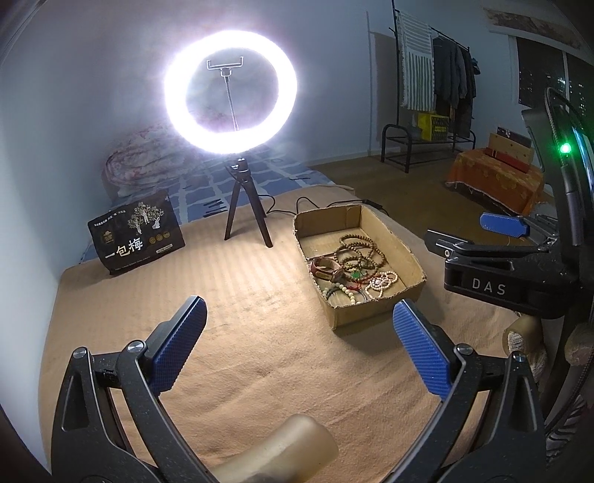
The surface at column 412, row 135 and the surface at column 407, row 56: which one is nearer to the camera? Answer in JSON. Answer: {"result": "surface at column 407, row 56"}
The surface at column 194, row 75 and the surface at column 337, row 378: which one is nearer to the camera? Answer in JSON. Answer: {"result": "surface at column 337, row 378"}
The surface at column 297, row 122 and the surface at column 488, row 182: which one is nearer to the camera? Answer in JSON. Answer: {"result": "surface at column 488, row 182"}
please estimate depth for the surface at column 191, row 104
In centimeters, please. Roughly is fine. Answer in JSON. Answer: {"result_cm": 36}
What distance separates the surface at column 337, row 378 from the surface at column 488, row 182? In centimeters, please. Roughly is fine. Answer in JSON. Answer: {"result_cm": 160}
